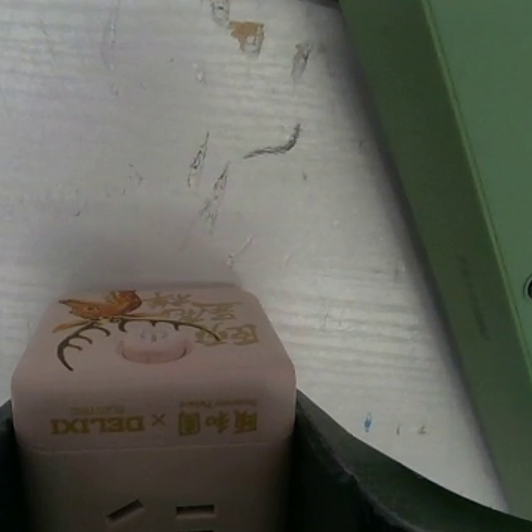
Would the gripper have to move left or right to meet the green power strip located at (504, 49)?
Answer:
right
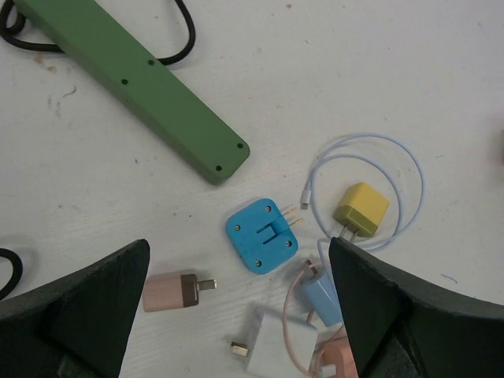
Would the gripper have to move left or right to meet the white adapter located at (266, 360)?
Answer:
right
